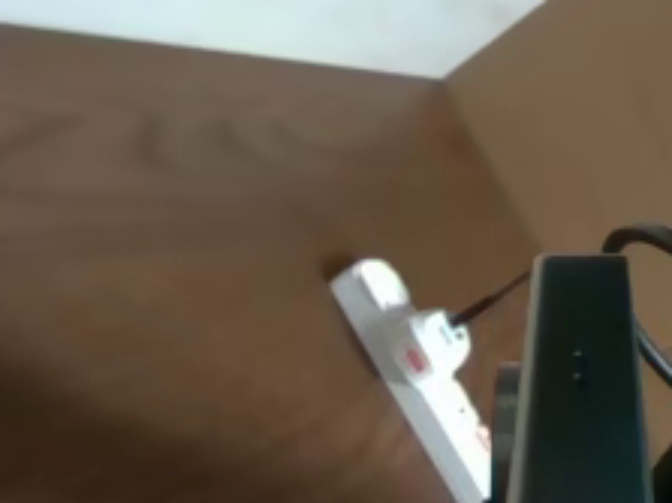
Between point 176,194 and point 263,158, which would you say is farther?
point 263,158

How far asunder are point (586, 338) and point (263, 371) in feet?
1.89

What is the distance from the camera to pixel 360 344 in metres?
0.76

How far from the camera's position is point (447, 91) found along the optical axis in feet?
3.86

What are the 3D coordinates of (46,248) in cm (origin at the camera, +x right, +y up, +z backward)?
(-15.0, 0.2, -58.7)

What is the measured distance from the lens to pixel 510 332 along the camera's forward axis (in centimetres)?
95.4

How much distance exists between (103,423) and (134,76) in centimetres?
28.1

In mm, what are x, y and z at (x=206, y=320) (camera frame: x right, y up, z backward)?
(-75, -43, -649)

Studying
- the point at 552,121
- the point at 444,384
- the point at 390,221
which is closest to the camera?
the point at 444,384

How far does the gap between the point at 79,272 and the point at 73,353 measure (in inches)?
2.09

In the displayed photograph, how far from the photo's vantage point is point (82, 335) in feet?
1.87

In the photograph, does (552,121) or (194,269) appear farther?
(552,121)

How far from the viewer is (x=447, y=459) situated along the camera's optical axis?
0.74 m

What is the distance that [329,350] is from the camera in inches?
28.65

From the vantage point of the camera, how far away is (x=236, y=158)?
0.77 m

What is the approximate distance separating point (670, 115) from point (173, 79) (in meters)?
0.53

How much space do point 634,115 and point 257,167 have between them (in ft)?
1.52

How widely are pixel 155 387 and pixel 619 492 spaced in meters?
0.53

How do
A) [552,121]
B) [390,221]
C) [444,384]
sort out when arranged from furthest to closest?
[552,121] > [390,221] > [444,384]

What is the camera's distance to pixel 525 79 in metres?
1.11

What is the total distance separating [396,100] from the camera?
105.7 cm

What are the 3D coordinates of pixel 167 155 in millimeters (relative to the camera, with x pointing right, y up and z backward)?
(-108, 66, -713)

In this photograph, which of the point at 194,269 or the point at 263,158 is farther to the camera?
the point at 263,158
